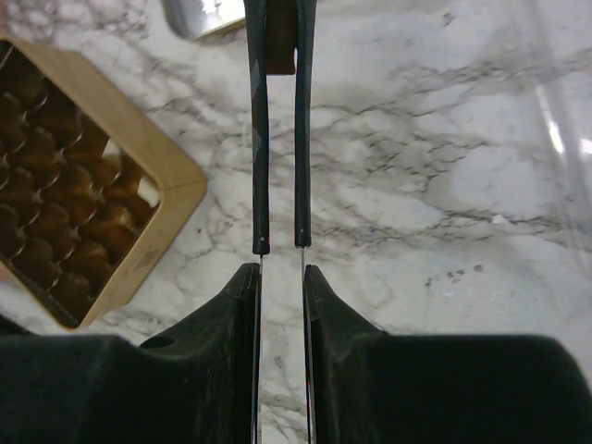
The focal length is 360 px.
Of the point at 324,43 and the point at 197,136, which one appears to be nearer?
the point at 324,43

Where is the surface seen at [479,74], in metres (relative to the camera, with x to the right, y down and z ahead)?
(0.115, -0.095, 0.228)

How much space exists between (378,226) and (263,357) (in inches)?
6.43

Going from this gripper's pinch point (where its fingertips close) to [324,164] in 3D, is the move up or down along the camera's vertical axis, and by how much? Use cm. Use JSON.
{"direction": "up", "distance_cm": 6.5}

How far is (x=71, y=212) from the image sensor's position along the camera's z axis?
29.8 cm

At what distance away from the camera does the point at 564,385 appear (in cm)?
3.1

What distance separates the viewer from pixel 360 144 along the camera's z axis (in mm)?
260

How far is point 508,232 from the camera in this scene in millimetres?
244

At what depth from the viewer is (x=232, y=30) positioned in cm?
26.8

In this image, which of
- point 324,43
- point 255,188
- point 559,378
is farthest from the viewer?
point 324,43

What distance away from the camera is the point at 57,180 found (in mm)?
294

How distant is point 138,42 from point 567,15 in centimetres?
30.0

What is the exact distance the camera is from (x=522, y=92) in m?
0.223

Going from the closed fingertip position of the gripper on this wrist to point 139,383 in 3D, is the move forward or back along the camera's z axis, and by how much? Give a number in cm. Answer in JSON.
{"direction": "back", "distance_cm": 11.0}

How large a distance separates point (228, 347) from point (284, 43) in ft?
0.366

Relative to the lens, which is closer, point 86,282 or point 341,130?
point 341,130

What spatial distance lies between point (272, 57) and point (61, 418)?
0.436 ft

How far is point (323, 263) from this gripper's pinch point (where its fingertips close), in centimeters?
14.4

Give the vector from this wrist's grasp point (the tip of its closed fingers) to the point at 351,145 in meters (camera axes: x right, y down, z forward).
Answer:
(0.044, -0.076, 0.113)

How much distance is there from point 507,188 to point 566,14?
10.4cm

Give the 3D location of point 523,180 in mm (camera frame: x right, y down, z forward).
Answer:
(146, -29, 234)

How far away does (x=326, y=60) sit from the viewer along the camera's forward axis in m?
0.253

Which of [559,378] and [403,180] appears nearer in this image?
[559,378]

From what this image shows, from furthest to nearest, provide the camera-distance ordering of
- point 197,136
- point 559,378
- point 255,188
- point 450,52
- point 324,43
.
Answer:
point 197,136 → point 324,43 → point 450,52 → point 255,188 → point 559,378

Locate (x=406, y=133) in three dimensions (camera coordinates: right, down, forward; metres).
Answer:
(0.074, -0.063, 0.249)

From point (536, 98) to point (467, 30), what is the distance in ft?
0.197

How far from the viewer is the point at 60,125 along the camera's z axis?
0.933ft
